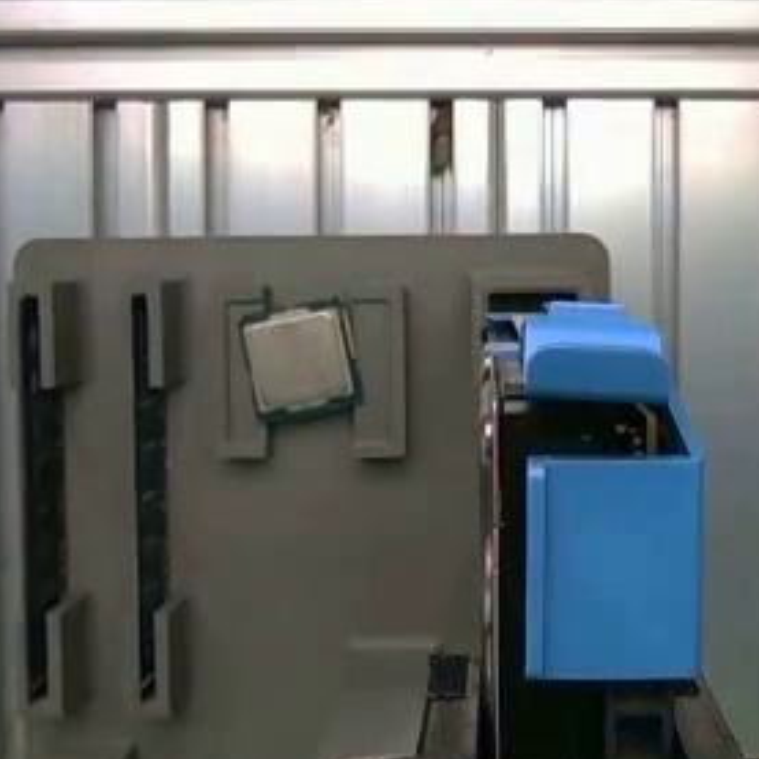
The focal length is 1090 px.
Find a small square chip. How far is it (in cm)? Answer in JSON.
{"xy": [300, 346], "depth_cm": 36.5}
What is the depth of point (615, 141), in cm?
38.6
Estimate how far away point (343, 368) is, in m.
0.365
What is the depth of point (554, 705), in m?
0.119
